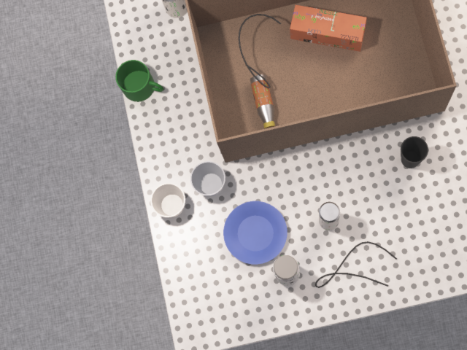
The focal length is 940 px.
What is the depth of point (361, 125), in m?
2.460
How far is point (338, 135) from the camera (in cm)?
250.4
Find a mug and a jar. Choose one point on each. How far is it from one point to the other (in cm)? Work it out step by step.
Mug: pixel (136, 81), depth ≈ 259.3 cm
Jar: pixel (286, 270), depth ≈ 230.5 cm
Offset across the image ≈ 63.2 cm
Depth offset = 259.3 - 230.5 = 28.8 cm
Straight-line distance = sqrt(offset across the image^2 + depth offset^2) = sqrt(63.2^2 + 28.8^2) = 69.5 cm
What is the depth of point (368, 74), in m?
2.540
